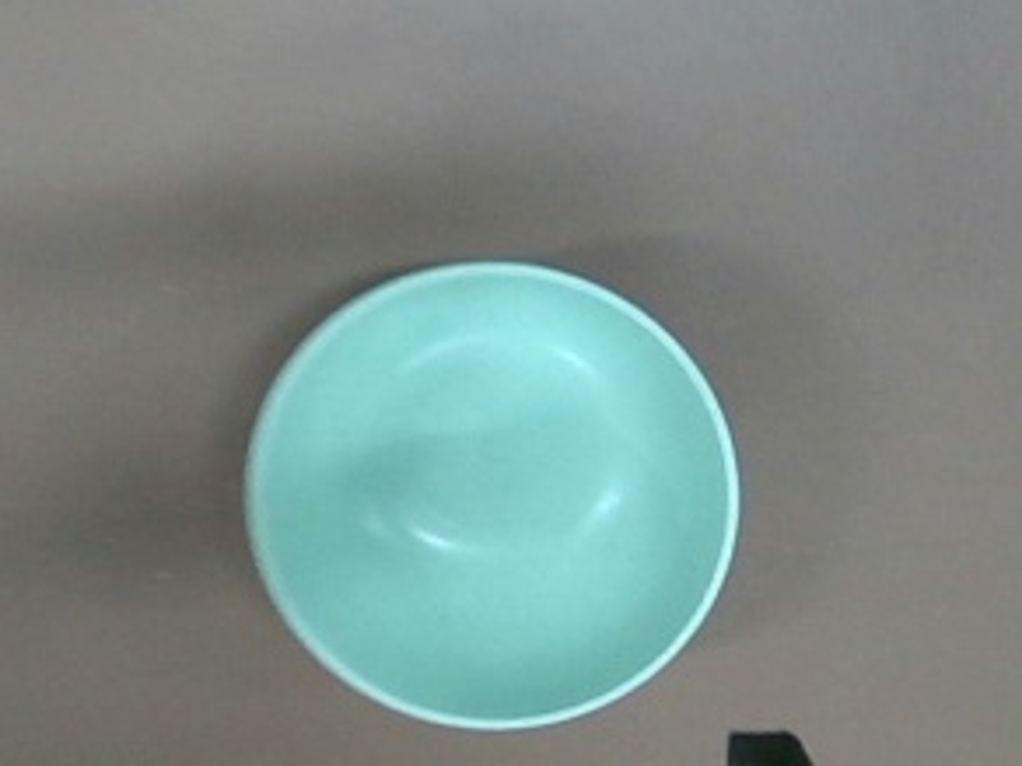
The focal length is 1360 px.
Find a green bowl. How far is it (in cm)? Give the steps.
Location: (491, 470)
Opposite edges: (246, 496), (736, 496)
Apparent size = 736 - 246 = 490 px
True size ≈ 13.8 cm
Depth = focal length · true size / apparent size = 1360 · 13.8 / 490 = 38.3 cm
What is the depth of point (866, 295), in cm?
40.7
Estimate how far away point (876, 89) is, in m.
0.397
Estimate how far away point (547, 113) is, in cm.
40.4
